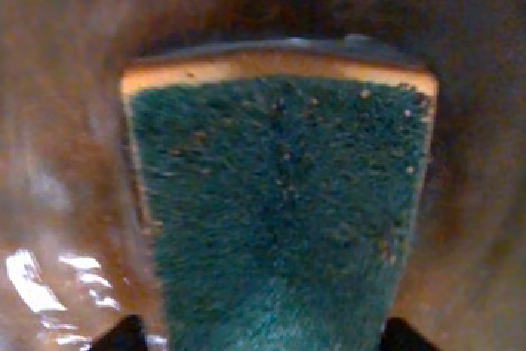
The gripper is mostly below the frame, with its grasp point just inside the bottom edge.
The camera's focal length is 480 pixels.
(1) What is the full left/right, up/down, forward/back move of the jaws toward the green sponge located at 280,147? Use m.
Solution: 0.004 m right, 0.043 m up and 0.001 m back in the hand's frame.
